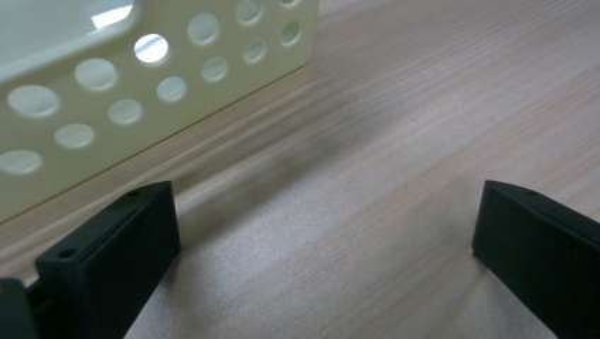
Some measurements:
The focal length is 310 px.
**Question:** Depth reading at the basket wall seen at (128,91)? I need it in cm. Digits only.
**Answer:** 8.7

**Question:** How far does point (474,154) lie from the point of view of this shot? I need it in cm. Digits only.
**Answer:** 11.2

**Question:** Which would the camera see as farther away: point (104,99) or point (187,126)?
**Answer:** point (187,126)

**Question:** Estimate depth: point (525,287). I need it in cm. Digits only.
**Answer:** 7.0

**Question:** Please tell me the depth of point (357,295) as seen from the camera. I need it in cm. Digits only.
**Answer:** 9.0

